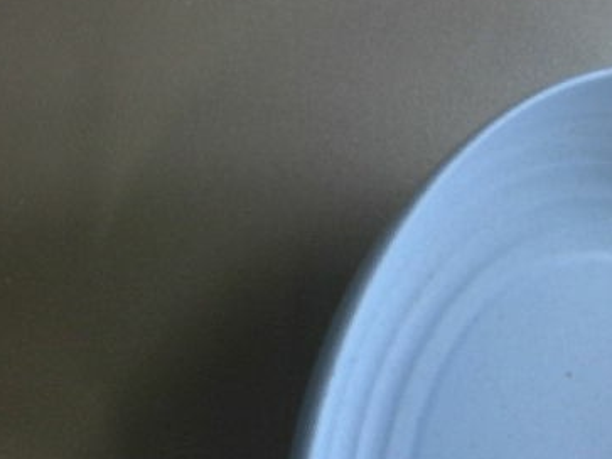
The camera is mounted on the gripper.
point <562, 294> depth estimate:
0.211 m.
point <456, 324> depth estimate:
0.192 m.
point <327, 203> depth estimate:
0.219 m.
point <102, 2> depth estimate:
0.191 m.
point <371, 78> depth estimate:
0.227 m.
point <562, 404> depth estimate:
0.211 m.
